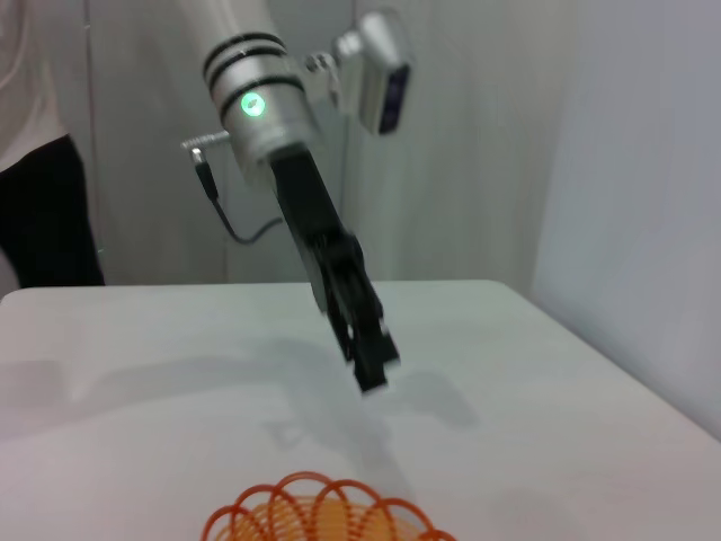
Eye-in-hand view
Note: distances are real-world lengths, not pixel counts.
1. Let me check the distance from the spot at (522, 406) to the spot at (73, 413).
Roughly 38.0 centimetres.
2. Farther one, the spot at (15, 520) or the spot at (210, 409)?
The spot at (210, 409) is further away.
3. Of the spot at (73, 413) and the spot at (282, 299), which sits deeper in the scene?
The spot at (282, 299) lies farther out.
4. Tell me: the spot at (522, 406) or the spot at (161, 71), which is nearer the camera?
Pretty sure it's the spot at (522, 406).
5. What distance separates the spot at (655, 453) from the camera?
I'd say 57.2 centimetres.
